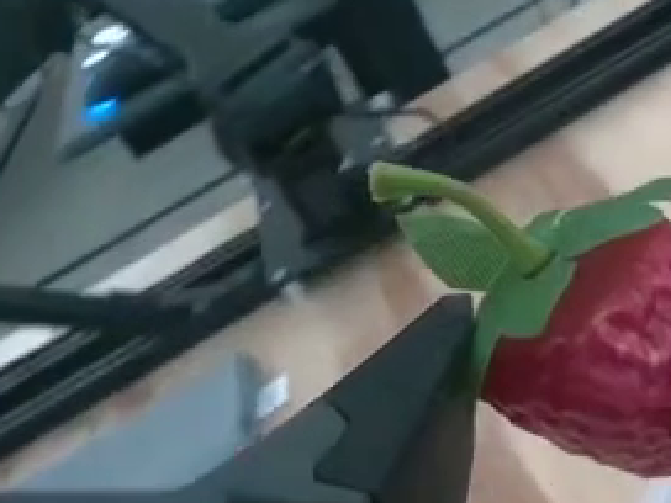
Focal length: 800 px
The surface at (x=452, y=8) is how far from the strawberry at pixel (x=603, y=343)? Roughly is fine.
Answer: About 336cm
Please determine whether the strawberry at pixel (x=603, y=343) is closer to the camera than the surface at (x=420, y=272). True or false?
Answer: True
Find the real distance, not the image one, between the surface at (x=484, y=136) and the surface at (x=608, y=361). Roughly is fine.
Answer: About 53cm
Not the pixel distance, the real one: how far is the surface at (x=664, y=366) from the surface at (x=420, y=272)? Roughly is fine.
Answer: About 47cm
